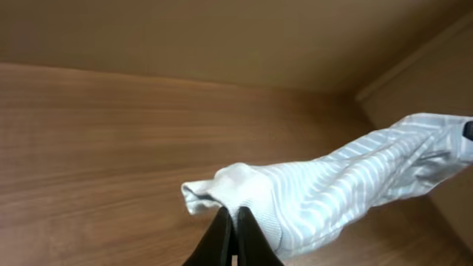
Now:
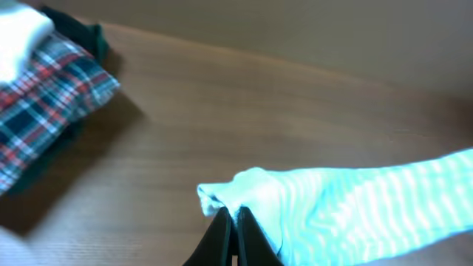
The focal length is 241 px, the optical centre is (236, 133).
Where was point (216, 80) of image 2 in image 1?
[60, 103]
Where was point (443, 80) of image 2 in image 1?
[284, 77]
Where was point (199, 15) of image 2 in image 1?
[22, 36]
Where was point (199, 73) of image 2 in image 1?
[36, 98]
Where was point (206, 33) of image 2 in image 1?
[40, 55]
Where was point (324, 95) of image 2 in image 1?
[183, 102]
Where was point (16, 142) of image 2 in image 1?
out of view
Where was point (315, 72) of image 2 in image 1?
[174, 82]
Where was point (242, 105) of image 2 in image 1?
[91, 124]
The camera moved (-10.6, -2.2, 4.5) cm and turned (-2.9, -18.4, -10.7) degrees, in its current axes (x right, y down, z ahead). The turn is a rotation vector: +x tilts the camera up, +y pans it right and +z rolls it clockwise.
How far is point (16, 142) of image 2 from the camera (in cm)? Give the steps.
In image 1: out of view, so can't triangulate
Depth by eye: about 21.9 cm
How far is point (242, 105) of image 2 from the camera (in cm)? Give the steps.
In image 1: (91, 124)
Lens distortion: small
With the camera's turn undone = (91, 124) rotated by (2.9, 18.4, 10.7) degrees = (186, 97)
Parallax in x = 186 - 242 = -56 px
Pixels from centre = 186 - 236 = -50 px
Depth = (focal length * move right - pixels from centre * move ahead) / parallax = (241 * (-10.6) - (-50) * 4.5) / (-56) = (-2554.6 - (-225)) / (-56) = -2329.6 / (-56) = 41.6 cm
